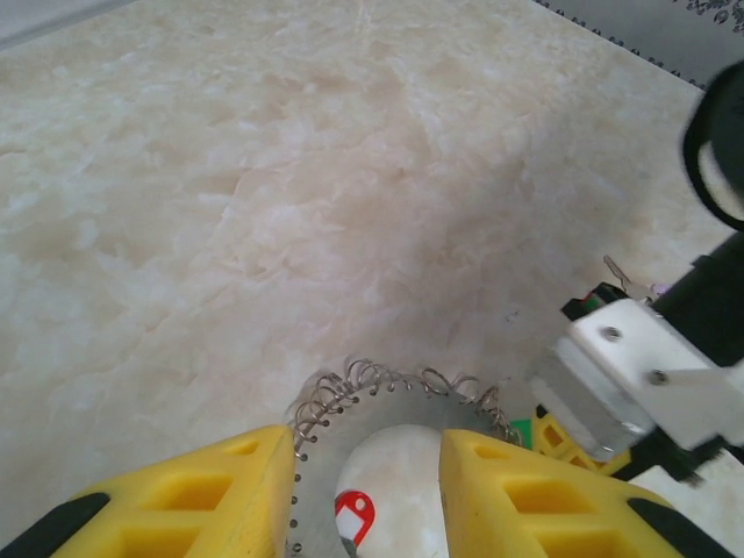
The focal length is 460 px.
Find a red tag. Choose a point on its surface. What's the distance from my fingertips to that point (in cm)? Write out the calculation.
Where the fingertips would meet: pixel (368, 449), depth ≈ 9.4 cm
Red tag: pixel (355, 508), depth ≈ 25.4 cm
Forward = object depth - fingertip depth = 25.4 - 9.4 = 16.0 cm
Right of the fingertips ≈ -0.6 cm
Down from the fingertips ≈ 9.2 cm
Total distance = sqrt(forward^2 + right^2 + down^2) = sqrt(16.0^2 + (-0.6)^2 + 9.2^2) = 18.5 cm
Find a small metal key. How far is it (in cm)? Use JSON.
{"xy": [644, 291], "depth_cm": 36.3}
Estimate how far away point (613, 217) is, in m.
0.40
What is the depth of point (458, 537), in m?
0.08
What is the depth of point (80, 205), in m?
0.33
